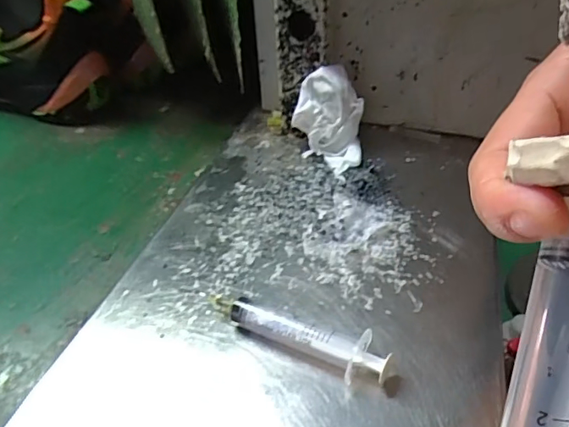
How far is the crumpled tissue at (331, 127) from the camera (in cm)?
39.4
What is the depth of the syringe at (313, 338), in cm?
27.0
